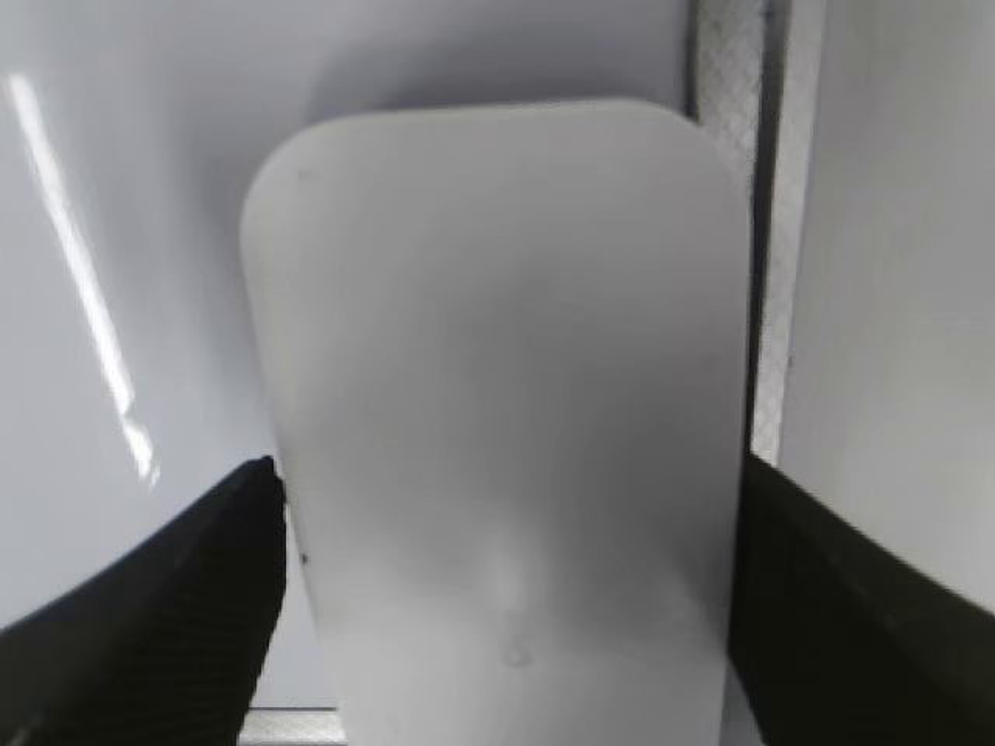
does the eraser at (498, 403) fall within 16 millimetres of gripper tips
No.

